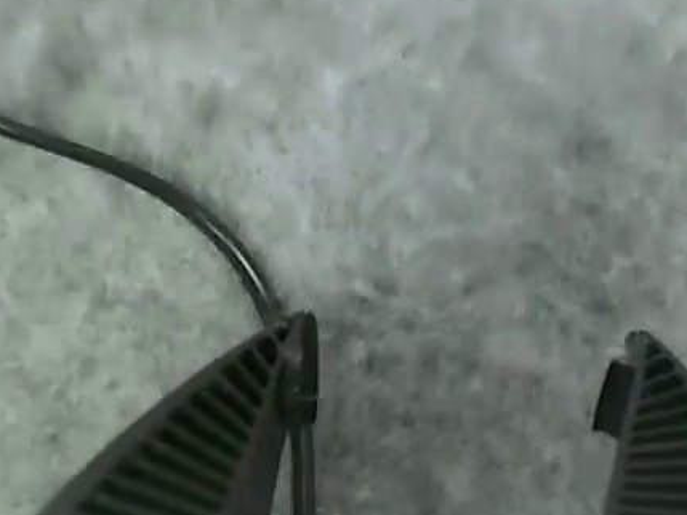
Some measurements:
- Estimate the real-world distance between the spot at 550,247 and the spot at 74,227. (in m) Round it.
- 0.10 m
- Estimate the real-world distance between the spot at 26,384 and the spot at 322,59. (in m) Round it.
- 0.09 m
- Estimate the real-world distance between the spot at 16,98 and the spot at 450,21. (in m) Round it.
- 0.09 m
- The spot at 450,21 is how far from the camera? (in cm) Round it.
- 17 cm
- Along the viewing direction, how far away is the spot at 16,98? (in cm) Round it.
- 14 cm
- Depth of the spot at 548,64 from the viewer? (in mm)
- 168 mm
